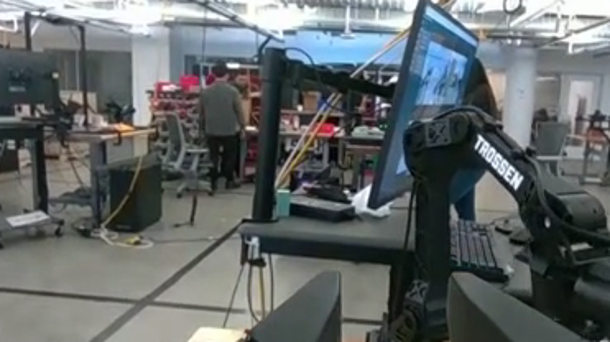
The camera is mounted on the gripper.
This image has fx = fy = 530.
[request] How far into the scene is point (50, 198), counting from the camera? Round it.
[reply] 505cm
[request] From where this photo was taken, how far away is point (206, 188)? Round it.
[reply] 617cm
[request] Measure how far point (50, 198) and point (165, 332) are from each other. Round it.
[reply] 272cm
